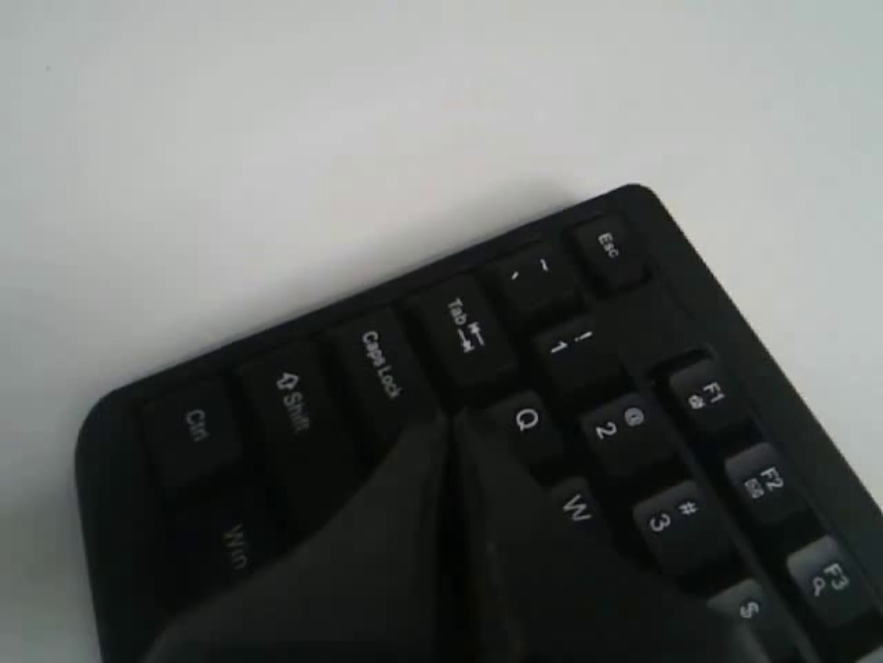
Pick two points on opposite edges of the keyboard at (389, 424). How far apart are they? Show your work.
Physical size ≈ 14.7 cm
Edges: (84, 424), (817, 424)
Apparent size = 817 − 84 = 733 px
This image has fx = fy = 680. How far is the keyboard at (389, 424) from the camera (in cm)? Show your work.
Depth = focal length × physical size ÷ apparent size = 680 × 14.7 ÷ 733 = 13.6 cm
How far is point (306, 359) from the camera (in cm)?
13.9
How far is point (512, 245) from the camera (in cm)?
15.4
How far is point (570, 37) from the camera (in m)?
0.198
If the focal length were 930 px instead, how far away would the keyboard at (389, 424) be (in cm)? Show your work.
Depth = focal length × physical size ÷ apparent size = 930 × 14.7 ÷ 733 = 18.7 cm
